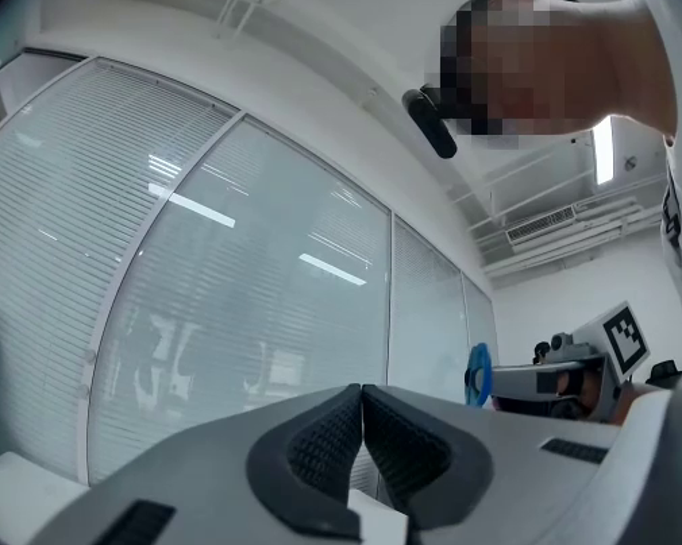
The spot at pixel column 376, row 329 is how far from the camera? Tell me briefly. Roughly 3.0 ft.
Compared with the spot at pixel column 523, row 339, is the spot at pixel column 346, row 140 farther from the camera? Return a boolean. false
How much distance separates the camera from the spot at pixel column 477, row 285? Tell me briefly. Its depth is about 6.5 ft.
